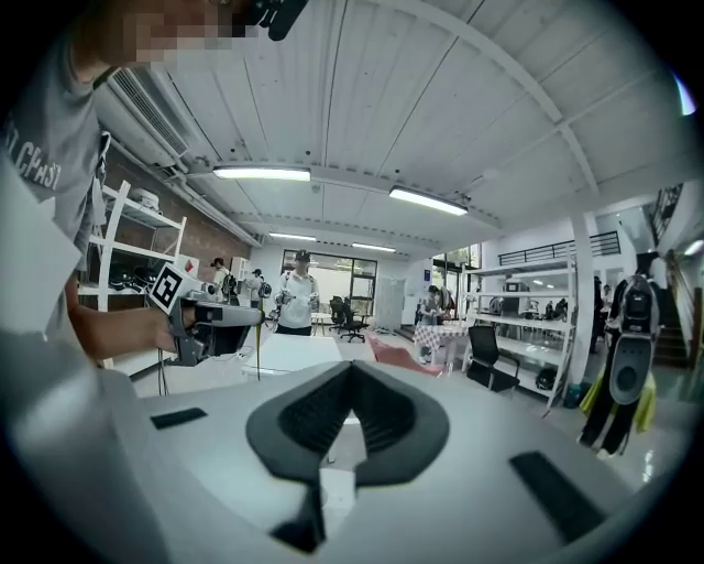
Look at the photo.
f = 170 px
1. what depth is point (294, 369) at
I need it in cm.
84.5 cm.
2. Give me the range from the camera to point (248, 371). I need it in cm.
73.5 cm.
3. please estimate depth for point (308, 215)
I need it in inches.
133.7 in.
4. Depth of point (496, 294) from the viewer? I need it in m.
2.127 m.
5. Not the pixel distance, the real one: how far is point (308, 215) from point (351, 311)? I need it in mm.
2484 mm.
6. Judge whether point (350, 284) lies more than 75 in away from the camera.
Yes.
